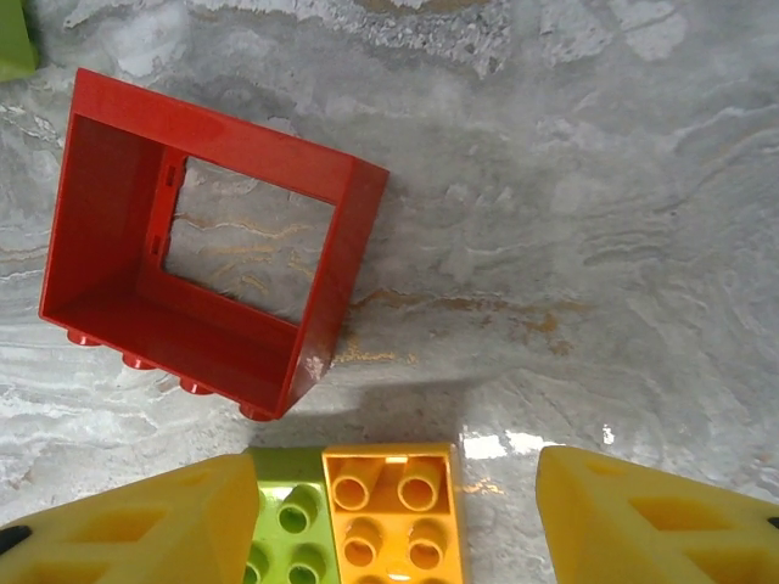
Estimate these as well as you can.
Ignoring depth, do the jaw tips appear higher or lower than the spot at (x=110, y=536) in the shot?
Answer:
The jaw tips are higher in the shot.
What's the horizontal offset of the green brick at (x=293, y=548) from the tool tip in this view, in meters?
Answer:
Looks like 0.027m to the left.
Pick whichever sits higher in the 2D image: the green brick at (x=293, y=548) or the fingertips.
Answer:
In the 2D image, the fingertips appear higher than the green brick at (x=293, y=548).
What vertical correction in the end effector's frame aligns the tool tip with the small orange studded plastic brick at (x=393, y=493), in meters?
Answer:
The gripper should go 0.022m down.
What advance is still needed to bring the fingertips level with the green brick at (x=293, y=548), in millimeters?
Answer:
14mm forward.
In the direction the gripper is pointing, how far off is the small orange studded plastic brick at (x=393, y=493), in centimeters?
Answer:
1.5cm more.
